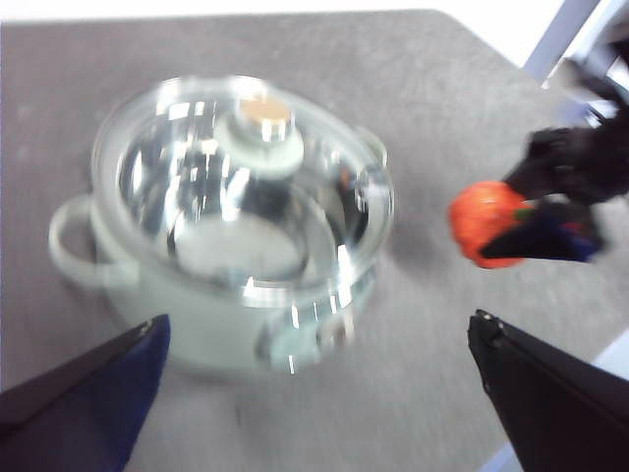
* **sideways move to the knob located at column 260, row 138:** left by 44 mm
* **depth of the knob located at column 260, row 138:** 324 mm
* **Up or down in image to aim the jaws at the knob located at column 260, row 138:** up
